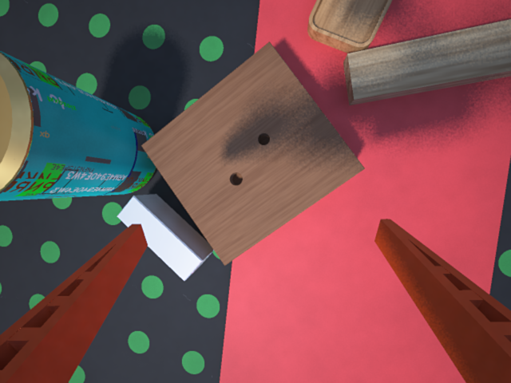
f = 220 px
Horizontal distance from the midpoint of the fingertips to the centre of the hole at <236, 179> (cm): 3 centimetres
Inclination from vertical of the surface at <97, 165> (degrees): 0 degrees
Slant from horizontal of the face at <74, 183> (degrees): 90 degrees
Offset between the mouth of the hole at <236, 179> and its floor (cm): 1 centimetre
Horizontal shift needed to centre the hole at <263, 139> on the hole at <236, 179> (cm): 3 centimetres
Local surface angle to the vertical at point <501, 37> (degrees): 90 degrees
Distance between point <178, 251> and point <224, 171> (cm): 7 centimetres
